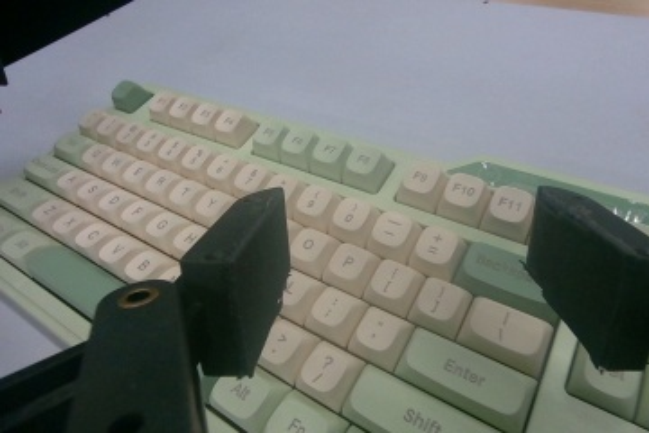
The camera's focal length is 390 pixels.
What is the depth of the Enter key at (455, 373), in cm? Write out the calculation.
Actual size ~ 4.0 cm
Endpoints: (405, 348), (529, 410)
Apparent size = sqrt((529 - 405)**2 + (410 - 348)**2) = 139 px
Distance from the camera = focal length * actual size / apparent size = 390 * 4.0 / 139 = 11.2 cm
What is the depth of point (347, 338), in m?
0.134
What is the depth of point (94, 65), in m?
0.363
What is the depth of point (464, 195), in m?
0.155
